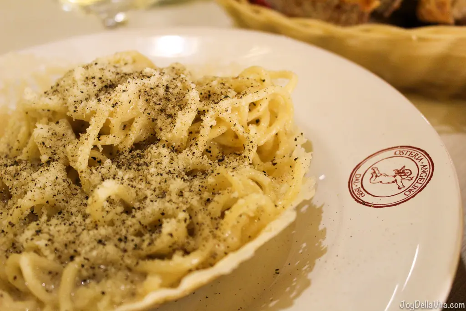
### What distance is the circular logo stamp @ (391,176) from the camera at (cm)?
24.7 cm from the camera.

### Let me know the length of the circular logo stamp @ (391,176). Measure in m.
close to 0.041 m

